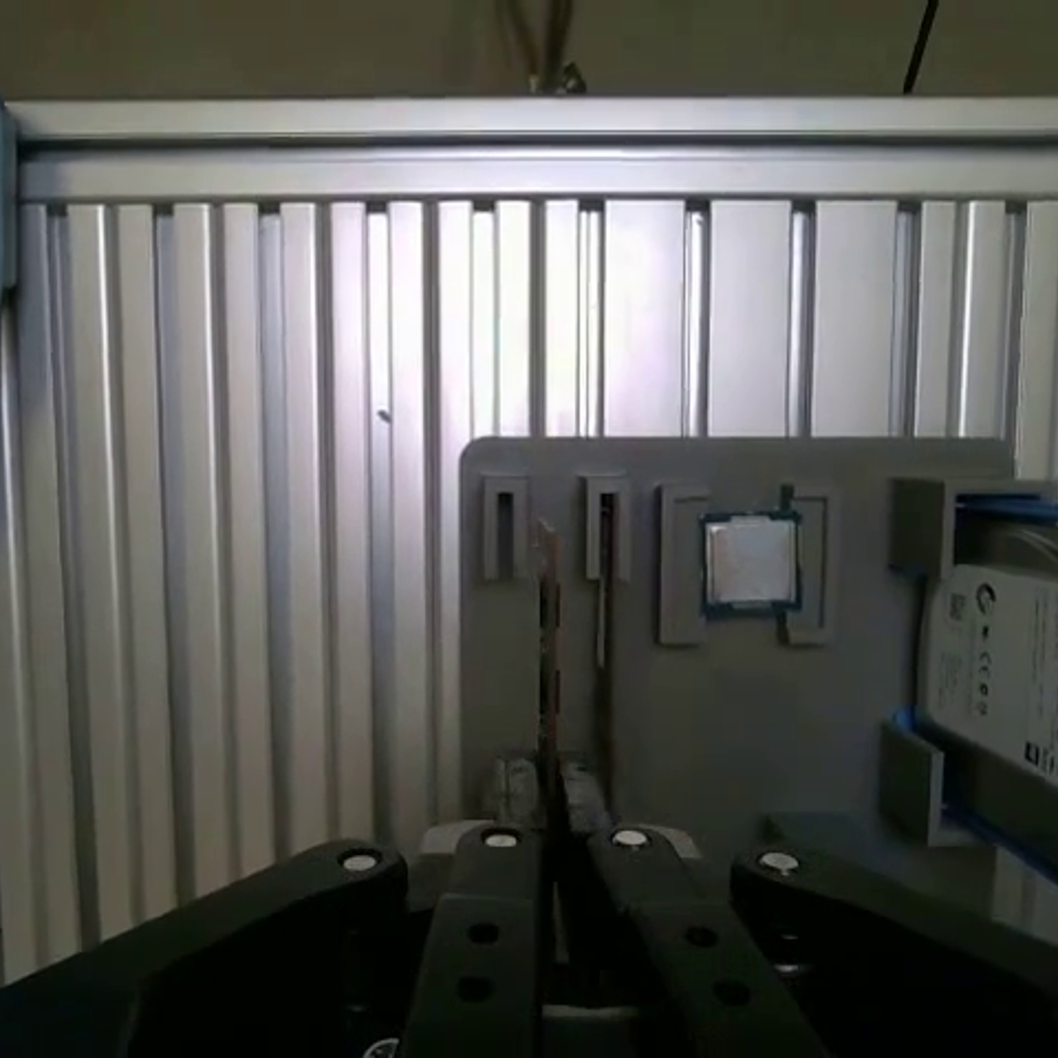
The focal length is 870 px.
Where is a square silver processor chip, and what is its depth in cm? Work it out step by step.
Pixel: (752, 549)
Endpoints: (750, 516), (753, 609)
Size in the image = √((753 - 750)² + (609 - 516)²) = 93 px
Physical size ≈ 3.4 cm
Depth = focal length · physical size / size in the image = 870 · 3.4 / 93 = 31.8 cm
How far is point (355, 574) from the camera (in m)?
0.33
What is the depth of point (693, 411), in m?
0.32
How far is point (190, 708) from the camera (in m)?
0.34
